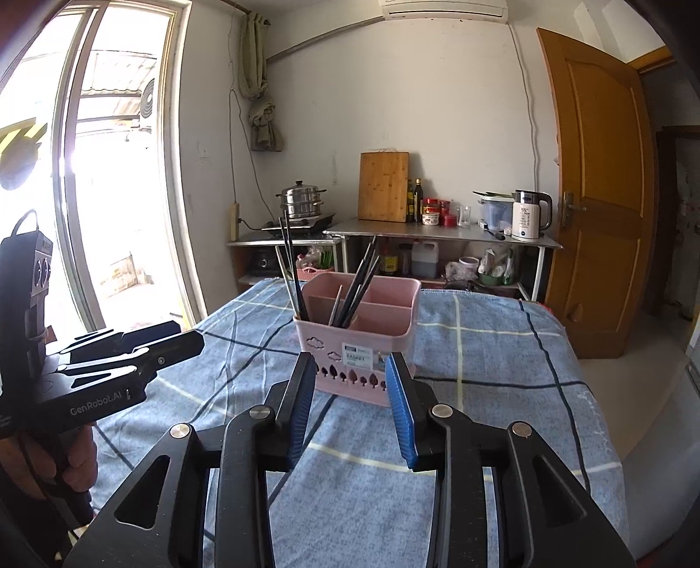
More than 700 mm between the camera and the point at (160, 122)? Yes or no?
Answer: yes
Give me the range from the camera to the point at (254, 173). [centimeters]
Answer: Roughly 161.8 cm from the viewpoint.
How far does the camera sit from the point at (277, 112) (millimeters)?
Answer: It's about 1551 mm away.
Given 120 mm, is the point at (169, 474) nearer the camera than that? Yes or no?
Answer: yes
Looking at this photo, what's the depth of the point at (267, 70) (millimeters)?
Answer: It's 1413 mm away.
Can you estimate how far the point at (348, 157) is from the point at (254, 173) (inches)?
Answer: 25.0 in or so.
